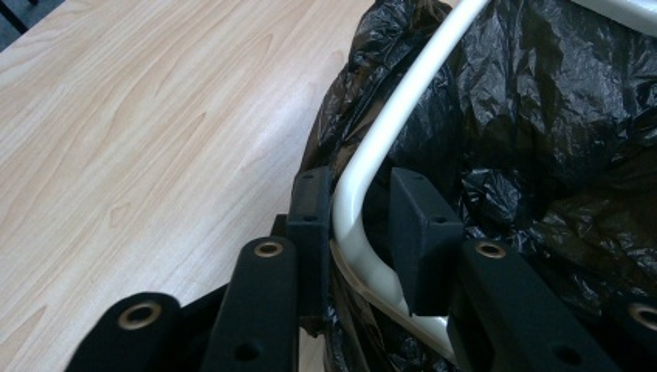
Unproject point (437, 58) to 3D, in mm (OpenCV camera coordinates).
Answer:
(37, -44, 114)

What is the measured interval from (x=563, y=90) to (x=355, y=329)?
12.8cm

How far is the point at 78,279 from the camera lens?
0.231 metres

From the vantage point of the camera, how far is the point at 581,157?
0.474 ft

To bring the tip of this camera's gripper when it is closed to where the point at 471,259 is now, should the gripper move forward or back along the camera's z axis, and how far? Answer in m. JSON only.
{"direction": "back", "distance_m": 0.045}

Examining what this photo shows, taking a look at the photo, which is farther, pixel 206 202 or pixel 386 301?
pixel 206 202

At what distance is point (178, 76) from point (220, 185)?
0.111 metres

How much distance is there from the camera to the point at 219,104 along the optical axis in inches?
11.12

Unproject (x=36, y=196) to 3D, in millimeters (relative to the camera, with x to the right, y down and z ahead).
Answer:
(-220, 7, 251)

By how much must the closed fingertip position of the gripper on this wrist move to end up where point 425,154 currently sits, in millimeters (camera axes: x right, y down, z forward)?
(29, -20, 21)

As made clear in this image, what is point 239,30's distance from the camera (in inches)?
12.25

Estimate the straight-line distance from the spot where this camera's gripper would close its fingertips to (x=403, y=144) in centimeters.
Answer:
3.0

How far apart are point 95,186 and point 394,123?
0.820 ft

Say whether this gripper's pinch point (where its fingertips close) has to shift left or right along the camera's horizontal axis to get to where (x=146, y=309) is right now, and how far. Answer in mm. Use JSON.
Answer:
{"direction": "left", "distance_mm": 42}

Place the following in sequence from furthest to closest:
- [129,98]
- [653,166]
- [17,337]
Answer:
[129,98], [17,337], [653,166]

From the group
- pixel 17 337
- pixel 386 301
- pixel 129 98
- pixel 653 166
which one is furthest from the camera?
pixel 129 98

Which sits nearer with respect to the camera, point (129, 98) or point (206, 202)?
point (206, 202)

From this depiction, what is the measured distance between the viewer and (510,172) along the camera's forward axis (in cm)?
15.8

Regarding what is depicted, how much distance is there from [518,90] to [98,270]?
0.913ft

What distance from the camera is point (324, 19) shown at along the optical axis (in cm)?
31.8

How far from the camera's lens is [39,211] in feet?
0.811

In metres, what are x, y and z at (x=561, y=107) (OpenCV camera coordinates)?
(0.099, -0.033, 0.141)

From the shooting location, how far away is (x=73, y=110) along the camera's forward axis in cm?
27.7

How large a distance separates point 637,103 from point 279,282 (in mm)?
159

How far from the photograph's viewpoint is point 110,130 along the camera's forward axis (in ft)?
0.891

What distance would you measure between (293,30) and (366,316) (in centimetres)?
28.1

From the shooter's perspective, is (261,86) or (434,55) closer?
(434,55)
